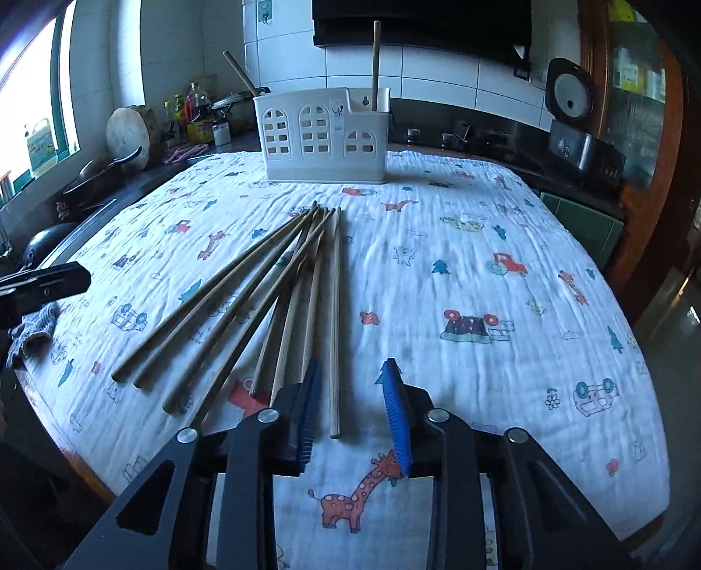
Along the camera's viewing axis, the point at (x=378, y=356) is 15.7 cm out.
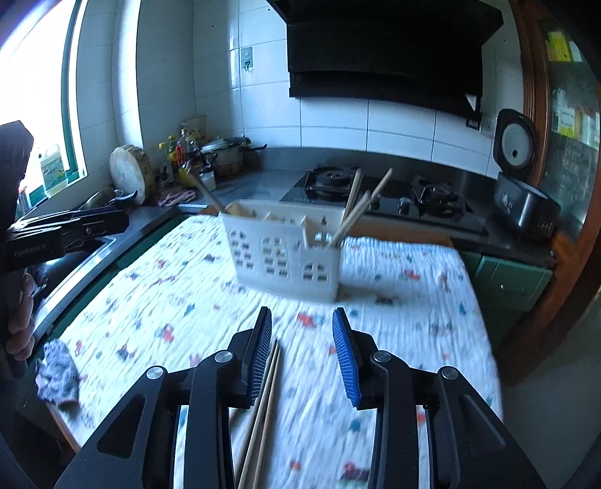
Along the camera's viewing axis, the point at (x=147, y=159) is 74.5 cm out.
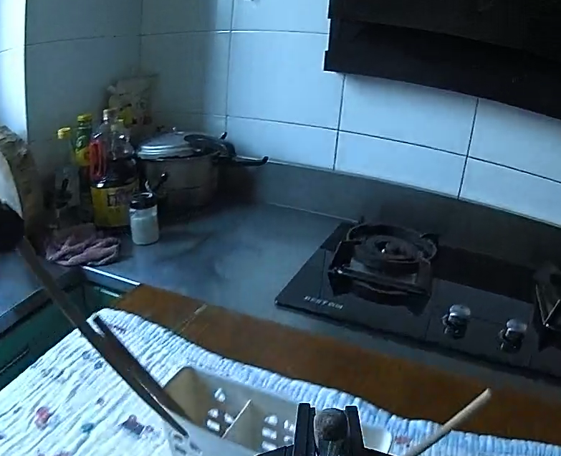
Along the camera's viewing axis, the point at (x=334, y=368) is 59.8 cm out.
